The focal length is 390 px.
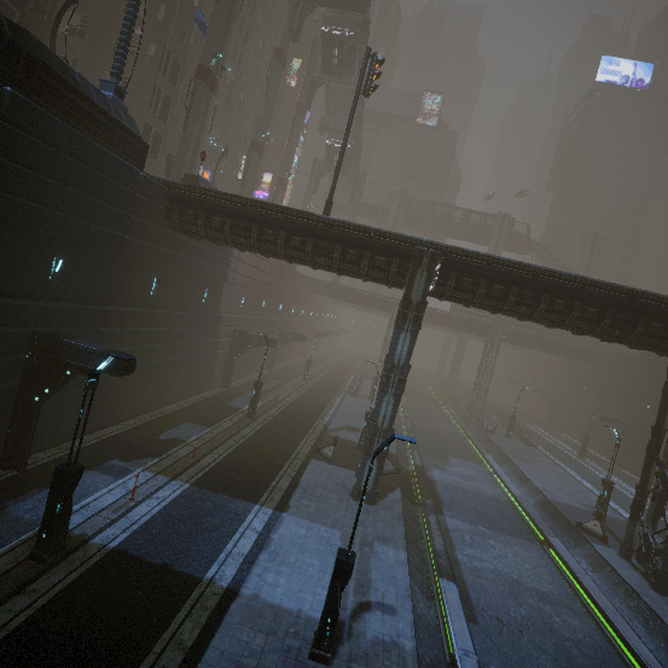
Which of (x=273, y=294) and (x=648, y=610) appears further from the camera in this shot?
(x=273, y=294)

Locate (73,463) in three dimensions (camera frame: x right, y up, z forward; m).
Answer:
(-6.94, -3.43, 10.65)

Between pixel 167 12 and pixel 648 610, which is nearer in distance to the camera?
pixel 648 610

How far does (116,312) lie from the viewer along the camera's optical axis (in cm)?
1747

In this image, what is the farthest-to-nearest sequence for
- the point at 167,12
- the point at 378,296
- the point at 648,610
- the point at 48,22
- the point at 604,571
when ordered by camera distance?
the point at 378,296 > the point at 167,12 > the point at 48,22 > the point at 604,571 > the point at 648,610

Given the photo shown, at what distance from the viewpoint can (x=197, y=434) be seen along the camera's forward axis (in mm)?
21181

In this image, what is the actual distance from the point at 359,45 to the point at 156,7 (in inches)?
850

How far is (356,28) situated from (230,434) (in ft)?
141

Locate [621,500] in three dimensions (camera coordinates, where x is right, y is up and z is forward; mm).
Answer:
(21418, -12363, 28539)

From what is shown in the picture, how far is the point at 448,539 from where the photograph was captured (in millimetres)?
18936

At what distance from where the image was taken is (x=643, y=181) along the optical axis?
7016cm

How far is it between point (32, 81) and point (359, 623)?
18.4 meters

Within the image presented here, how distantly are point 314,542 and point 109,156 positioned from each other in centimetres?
1620

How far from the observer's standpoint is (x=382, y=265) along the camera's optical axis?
1731 centimetres

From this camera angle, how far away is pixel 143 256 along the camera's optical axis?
59.6 feet

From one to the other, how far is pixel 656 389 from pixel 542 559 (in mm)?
29007

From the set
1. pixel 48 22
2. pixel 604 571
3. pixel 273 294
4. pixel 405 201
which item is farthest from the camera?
pixel 405 201

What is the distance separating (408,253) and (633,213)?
258 feet

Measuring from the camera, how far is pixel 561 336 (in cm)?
4857

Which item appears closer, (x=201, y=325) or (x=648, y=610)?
(x=648, y=610)

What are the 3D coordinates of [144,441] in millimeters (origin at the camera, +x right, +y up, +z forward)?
(-8945, -5056, 18767)

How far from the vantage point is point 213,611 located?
10.2 m

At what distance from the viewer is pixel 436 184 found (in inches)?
2950
